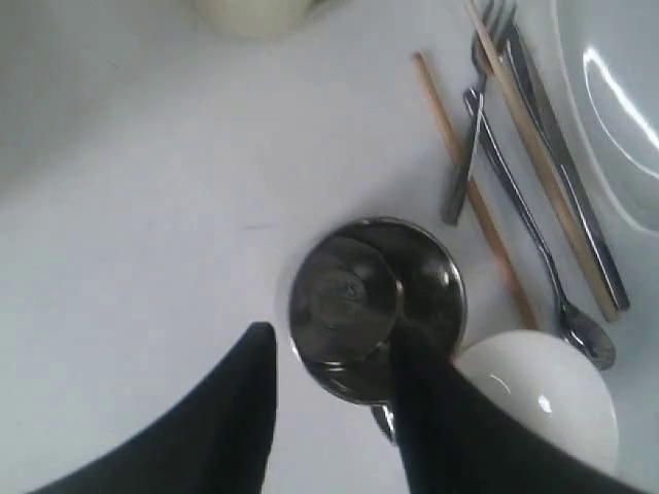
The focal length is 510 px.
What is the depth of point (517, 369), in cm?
28.7
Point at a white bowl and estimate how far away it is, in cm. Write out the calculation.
Pixel: (548, 386)
Edge pixels: (485, 339), (618, 439)
Apparent span = √((618 - 485)² + (439 - 339)²) = 166 px
Actual span ≈ 8.7 cm
Distance from the camera = focal length · actual span / apparent span = 510 · 8.7 / 166 = 26.7 cm
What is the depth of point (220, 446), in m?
0.070
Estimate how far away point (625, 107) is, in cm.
35.9
